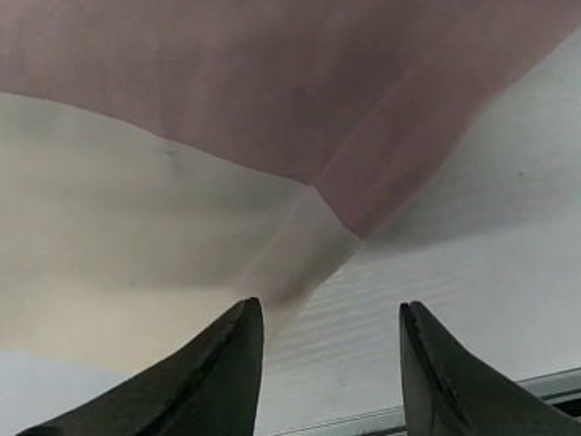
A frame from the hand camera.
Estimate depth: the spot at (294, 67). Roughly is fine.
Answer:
0.14 m
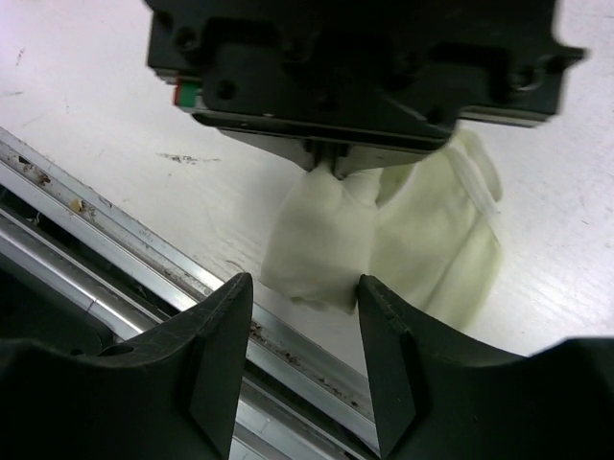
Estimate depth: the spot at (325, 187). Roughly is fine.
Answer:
0.15 m
